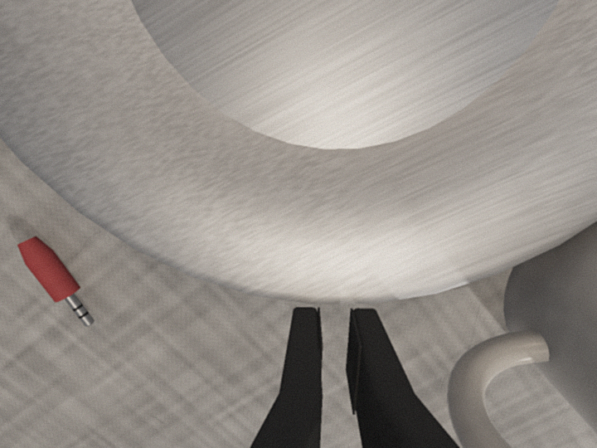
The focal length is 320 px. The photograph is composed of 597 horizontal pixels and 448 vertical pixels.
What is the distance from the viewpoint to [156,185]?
0.095 meters

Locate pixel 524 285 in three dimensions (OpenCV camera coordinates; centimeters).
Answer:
(7.7, 2.1, 11.0)

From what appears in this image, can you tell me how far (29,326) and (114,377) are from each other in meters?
0.038

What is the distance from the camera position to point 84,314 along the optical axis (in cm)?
12.0

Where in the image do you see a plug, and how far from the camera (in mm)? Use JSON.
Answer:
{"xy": [53, 275], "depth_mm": 112}

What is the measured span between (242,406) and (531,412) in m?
0.125

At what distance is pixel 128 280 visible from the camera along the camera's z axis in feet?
0.398

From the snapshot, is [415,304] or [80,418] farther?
[80,418]

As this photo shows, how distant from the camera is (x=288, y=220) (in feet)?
0.328

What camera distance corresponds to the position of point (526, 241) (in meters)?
0.095

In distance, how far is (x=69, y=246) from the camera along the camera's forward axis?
117 mm

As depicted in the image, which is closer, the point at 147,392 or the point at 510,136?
the point at 510,136

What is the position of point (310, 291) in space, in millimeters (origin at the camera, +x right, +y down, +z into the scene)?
(4, 21, 101)

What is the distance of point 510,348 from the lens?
102mm

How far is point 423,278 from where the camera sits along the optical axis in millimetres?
99

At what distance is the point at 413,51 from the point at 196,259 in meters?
0.087

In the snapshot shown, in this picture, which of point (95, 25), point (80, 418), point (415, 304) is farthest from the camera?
point (80, 418)

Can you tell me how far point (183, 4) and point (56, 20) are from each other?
3.3cm
